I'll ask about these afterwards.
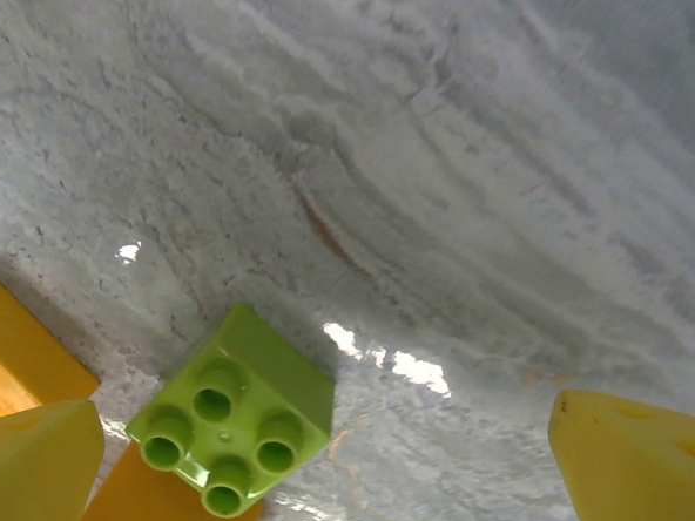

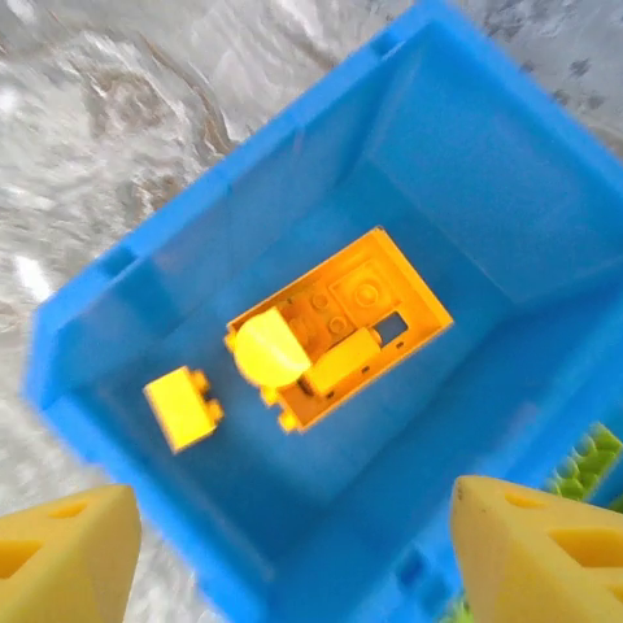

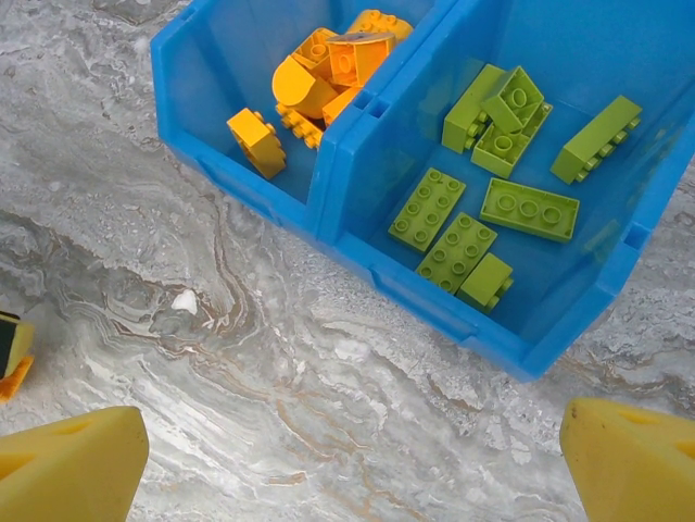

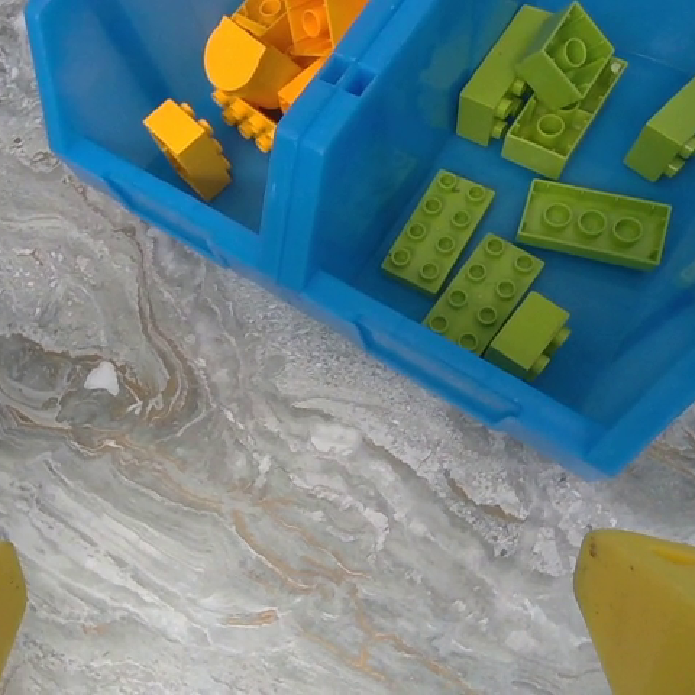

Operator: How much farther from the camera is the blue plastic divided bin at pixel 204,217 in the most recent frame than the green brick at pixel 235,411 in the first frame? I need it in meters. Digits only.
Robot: 0.176
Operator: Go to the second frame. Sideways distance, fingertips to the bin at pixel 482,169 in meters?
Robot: 0.093 to the right
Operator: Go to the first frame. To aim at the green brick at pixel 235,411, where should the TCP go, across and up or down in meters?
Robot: 0.018 to the left, 0.004 up
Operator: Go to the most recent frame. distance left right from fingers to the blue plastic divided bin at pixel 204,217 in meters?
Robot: 0.042 to the left
